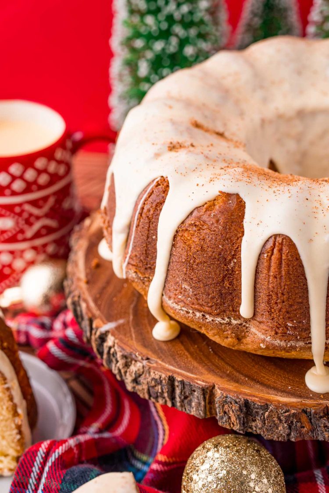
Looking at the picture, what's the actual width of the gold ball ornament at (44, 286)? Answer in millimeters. 43 mm
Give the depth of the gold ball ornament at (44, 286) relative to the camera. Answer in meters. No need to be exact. 0.70 m
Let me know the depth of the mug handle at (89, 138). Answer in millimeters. 758 mm
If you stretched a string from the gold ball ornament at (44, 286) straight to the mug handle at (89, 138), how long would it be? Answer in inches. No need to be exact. 5 in
